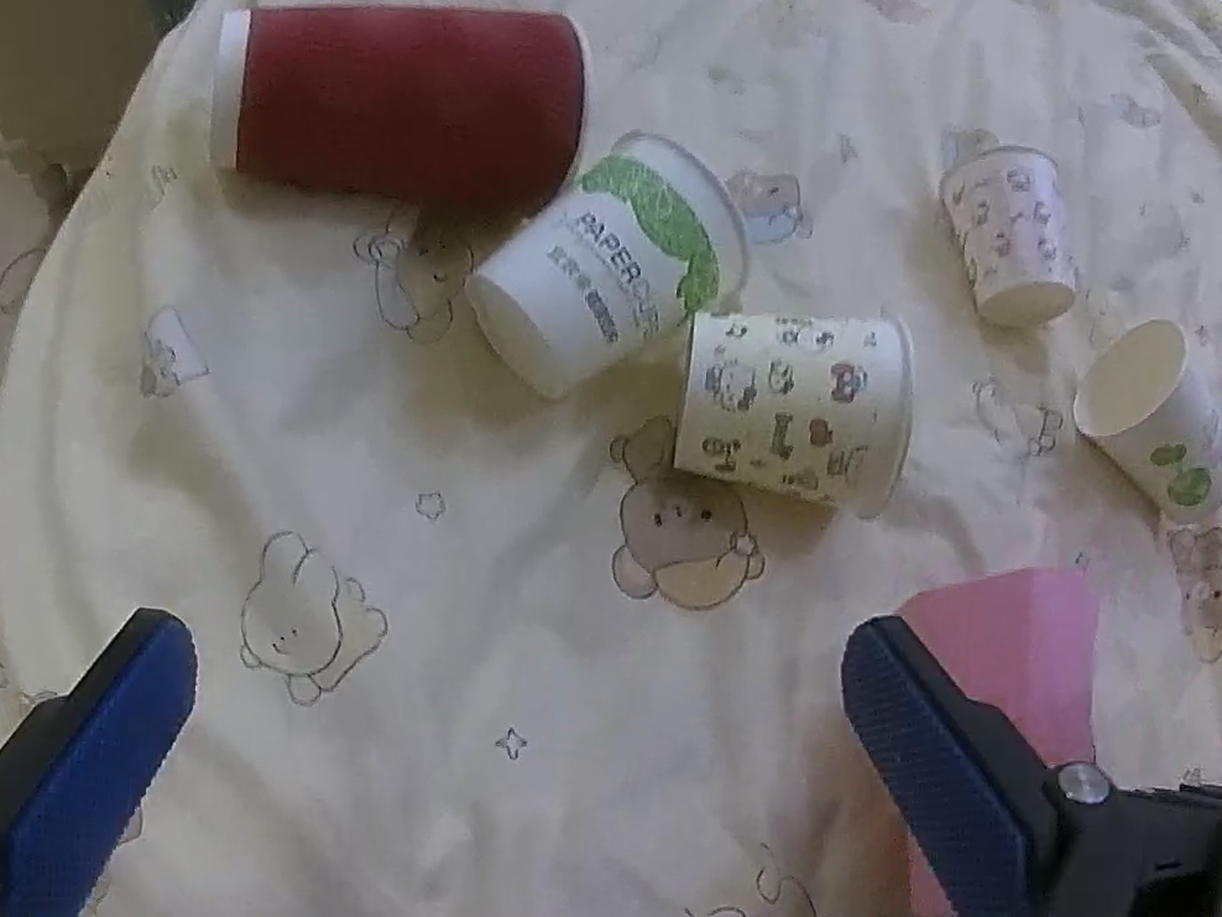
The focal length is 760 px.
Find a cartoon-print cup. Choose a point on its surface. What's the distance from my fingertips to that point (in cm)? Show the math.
Where the fingertips would meet: at (515, 600), depth ~ 13.1 cm
Cartoon-print cup: at (792, 412), depth ~ 21.9 cm
Ahead = object depth - fingertip depth = 21.9 - 13.1 = 8.8 cm
Right of the fingertips ~ 8.3 cm
Down from the fingertips ~ -3.1 cm
Distance = sqrt(ahead**2 + right**2 + down**2) = sqrt(8.8**2 + 8.3**2 + (-3.1)**2) = 12.5 cm
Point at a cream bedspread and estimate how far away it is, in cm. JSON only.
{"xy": [390, 548], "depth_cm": 23.0}
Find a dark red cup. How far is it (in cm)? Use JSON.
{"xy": [396, 115], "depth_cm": 24.2}
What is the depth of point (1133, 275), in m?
0.342
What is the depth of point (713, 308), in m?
0.262
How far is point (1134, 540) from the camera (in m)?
0.262
